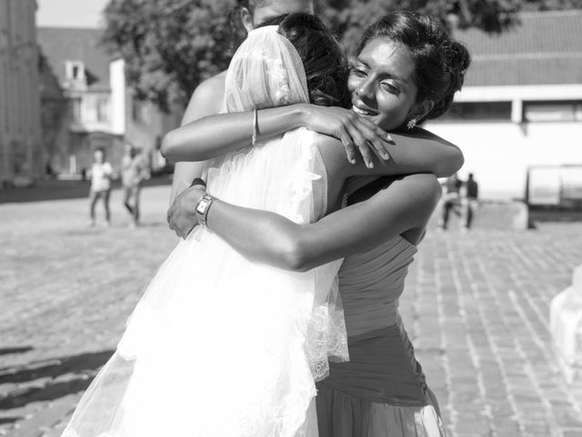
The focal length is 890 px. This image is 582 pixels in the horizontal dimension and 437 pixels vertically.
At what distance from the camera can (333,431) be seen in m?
2.43

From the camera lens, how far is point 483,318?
27.9 feet

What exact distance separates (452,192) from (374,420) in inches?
607

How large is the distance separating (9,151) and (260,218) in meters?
46.4

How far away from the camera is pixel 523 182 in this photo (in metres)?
31.3

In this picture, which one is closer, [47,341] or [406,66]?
[406,66]

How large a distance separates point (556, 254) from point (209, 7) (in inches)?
440

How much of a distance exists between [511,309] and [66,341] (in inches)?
170

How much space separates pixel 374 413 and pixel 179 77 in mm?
24850

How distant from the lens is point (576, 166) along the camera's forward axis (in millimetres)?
24156

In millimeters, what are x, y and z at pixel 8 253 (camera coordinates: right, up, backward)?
(-4478, -555, -14188)

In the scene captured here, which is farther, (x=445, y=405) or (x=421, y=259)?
(x=421, y=259)

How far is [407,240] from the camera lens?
2.35m

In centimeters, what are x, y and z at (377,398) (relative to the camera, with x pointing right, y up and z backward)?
(23, -48, -240)

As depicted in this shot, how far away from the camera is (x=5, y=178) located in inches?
1730

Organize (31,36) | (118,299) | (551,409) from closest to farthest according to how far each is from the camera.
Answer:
(551,409), (118,299), (31,36)

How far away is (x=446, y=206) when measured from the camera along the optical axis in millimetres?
17688

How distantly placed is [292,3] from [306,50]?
0.79 m

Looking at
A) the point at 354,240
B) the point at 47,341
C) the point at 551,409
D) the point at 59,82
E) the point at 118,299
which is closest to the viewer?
the point at 354,240

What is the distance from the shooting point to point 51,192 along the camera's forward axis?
38.9m

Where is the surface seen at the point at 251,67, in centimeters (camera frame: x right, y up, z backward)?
(-10, 37, -220)

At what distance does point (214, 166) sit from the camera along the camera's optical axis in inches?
92.8

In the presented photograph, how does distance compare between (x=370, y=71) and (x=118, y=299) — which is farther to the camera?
(x=118, y=299)
